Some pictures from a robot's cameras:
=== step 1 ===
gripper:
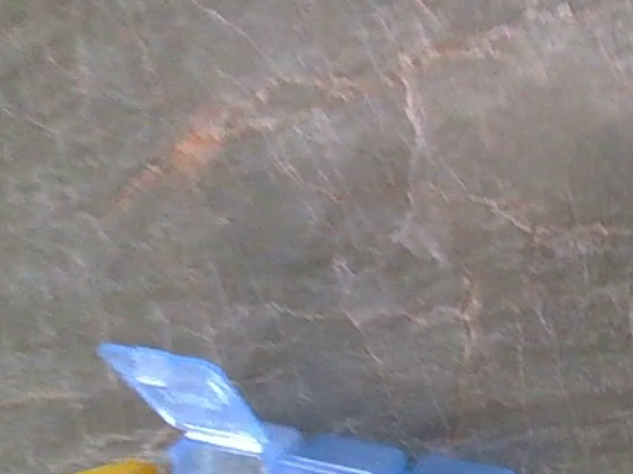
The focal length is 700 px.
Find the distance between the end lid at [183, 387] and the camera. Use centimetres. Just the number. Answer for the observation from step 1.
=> 15.3
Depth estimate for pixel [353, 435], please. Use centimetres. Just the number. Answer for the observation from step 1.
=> 18.3
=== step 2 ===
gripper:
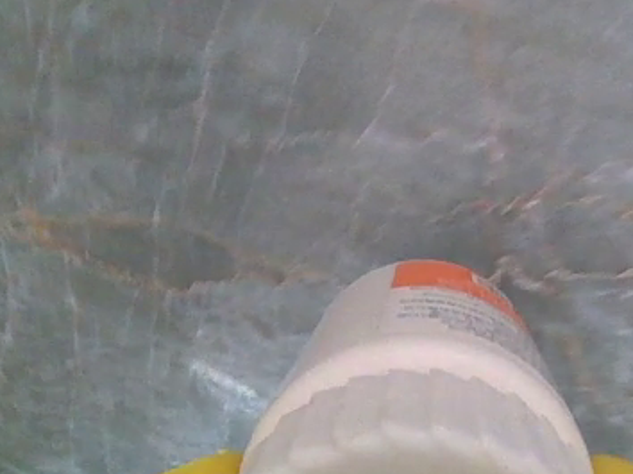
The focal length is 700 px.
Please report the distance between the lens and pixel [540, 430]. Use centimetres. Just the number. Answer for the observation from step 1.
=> 16.1
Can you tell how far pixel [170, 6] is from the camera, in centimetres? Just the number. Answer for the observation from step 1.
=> 19.3
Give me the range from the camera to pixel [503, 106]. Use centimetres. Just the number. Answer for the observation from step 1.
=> 15.8
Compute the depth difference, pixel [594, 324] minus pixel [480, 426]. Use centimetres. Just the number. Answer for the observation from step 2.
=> 9.4
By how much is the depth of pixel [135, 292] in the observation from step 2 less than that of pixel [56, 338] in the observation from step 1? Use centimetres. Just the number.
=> 3.0
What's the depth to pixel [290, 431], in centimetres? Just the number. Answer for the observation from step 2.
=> 6.8
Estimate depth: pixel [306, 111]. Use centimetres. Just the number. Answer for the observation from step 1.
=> 17.9
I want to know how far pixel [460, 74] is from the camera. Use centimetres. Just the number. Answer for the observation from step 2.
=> 16.1
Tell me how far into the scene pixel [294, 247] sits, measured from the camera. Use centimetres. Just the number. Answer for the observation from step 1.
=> 18.4
